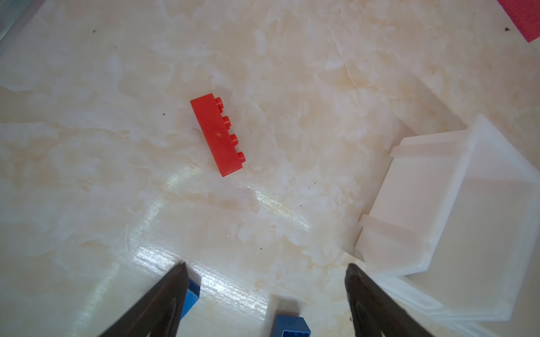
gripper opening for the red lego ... 0.8 inches.
